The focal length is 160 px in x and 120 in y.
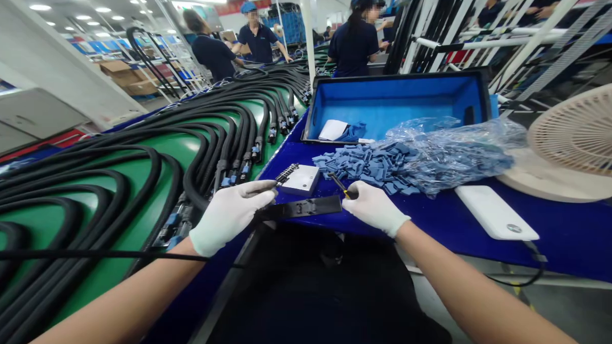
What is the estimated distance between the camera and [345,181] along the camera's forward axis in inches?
18.95

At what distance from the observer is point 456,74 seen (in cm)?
59.8

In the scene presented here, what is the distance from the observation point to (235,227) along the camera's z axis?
237 millimetres

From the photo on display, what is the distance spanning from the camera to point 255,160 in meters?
0.65

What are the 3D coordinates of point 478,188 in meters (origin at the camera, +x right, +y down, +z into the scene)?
(0.407, 0.051, 0.375)

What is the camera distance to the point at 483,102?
539mm

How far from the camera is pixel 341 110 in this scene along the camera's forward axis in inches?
30.39

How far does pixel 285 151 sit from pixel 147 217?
0.54 meters

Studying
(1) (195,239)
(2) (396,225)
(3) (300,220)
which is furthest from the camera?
(3) (300,220)

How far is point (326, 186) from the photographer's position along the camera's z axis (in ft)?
1.56

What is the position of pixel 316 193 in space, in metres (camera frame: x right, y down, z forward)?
(0.030, 0.082, 0.457)

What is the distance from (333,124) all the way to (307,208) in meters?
0.64

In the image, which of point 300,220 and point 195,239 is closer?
point 195,239

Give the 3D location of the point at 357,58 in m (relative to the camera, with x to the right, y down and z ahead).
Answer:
(0.502, -1.455, 1.483)

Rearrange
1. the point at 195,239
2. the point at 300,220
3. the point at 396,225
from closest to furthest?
the point at 195,239 < the point at 396,225 < the point at 300,220

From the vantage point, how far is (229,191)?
26.3cm

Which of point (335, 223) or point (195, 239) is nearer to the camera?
point (195, 239)

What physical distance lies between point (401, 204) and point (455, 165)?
0.555ft

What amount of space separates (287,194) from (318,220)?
0.12m

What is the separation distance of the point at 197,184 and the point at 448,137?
805mm

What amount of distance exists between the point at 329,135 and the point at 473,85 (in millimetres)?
579

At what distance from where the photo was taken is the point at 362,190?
1.077 feet
